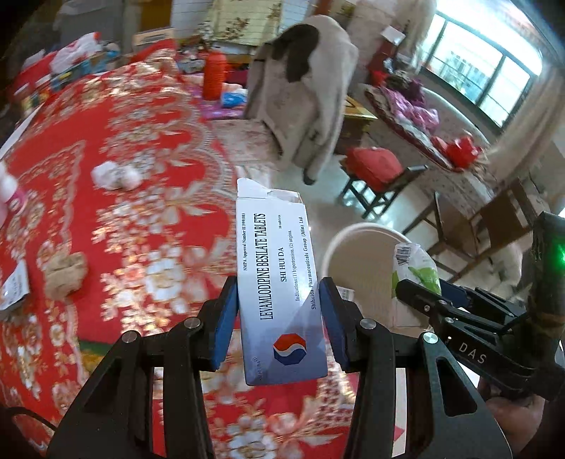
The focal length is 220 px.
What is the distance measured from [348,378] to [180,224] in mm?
268

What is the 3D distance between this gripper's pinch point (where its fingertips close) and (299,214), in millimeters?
47

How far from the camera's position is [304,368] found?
9.7cm

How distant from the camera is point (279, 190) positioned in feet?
0.452

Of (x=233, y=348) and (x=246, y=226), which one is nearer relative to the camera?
(x=246, y=226)

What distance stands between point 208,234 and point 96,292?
158 mm

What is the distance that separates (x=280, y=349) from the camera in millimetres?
99

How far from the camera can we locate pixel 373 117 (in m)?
1.510

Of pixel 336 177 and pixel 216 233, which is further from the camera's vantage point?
pixel 336 177

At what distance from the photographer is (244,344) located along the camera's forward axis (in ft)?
0.320

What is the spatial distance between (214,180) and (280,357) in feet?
0.857

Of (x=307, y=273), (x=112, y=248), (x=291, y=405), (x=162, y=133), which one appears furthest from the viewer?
(x=162, y=133)

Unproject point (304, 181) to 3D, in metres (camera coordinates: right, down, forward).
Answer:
(0.102, -0.202, 0.869)

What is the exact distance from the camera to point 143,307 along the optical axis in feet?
0.605

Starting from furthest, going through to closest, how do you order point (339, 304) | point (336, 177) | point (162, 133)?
point (336, 177), point (162, 133), point (339, 304)

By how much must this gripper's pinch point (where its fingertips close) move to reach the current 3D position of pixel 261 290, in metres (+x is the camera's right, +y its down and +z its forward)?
(-0.009, -0.004, -0.021)

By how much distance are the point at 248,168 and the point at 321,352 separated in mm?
728

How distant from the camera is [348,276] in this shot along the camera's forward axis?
52.3 cm

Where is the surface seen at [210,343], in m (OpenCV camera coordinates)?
(-0.025, 0.041, 0.069)

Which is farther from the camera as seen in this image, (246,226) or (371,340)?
(246,226)

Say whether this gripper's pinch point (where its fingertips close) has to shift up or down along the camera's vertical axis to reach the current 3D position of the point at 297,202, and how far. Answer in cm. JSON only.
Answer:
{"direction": "up", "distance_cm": 5.3}

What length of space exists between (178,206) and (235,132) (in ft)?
2.268

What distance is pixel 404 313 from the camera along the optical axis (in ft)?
0.473

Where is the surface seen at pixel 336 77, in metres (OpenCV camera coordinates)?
(0.157, -0.421, 0.473)

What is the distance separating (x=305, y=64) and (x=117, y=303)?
700 millimetres

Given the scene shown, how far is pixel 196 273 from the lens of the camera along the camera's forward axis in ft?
0.722

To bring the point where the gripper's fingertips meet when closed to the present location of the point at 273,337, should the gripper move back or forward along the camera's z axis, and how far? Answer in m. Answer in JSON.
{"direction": "back", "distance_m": 0.030}
